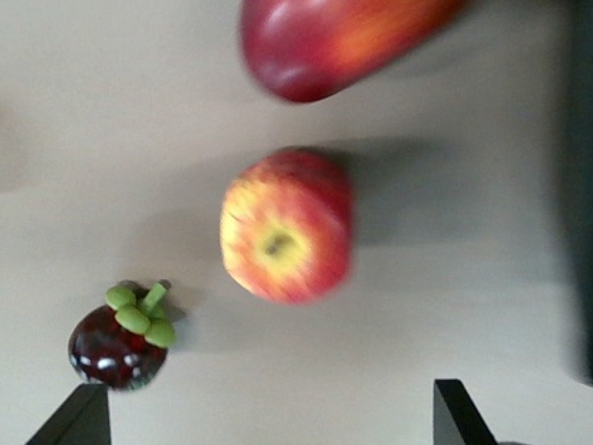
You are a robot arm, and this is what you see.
### If I'm looking through this camera, how far away is the apple?
25.4 cm.

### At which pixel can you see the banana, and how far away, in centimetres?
There isn't a banana in this view.

### Need depth of pixel (563, 352) from the camera.
33.9 cm.

